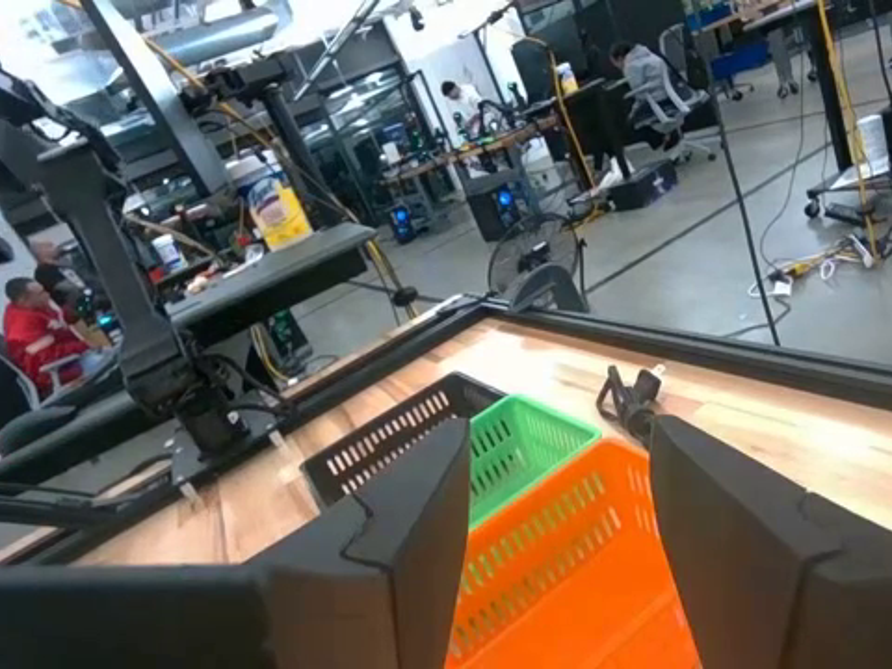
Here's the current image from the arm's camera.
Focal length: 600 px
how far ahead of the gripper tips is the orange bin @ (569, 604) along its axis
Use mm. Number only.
150
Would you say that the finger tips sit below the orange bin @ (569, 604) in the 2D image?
no
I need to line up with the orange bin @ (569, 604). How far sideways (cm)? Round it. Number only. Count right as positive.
2
